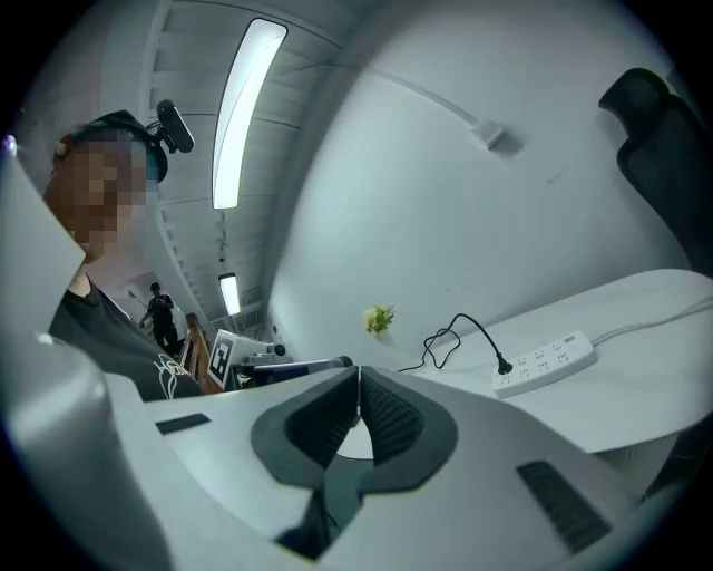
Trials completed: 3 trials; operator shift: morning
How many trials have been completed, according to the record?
According to the record, 3 trials have been completed.

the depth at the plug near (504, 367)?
The plug near (504, 367) is at a depth of 28.4 cm.

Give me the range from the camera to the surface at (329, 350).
The depth of the surface at (329, 350) is 166.1 cm.

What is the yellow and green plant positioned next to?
The plant is next to the white wall.

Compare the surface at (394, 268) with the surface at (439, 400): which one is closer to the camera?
Between the surface at (394, 268) and the surface at (439, 400), the one more in the foreground is the surface at (439, 400).

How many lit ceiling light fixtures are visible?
Two lit ceiling light fixtures are visible.

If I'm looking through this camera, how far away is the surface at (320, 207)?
The range from the camera to the surface at (320, 207) is 115.0 cm.

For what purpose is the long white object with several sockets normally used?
Supplying electricity to several devices.

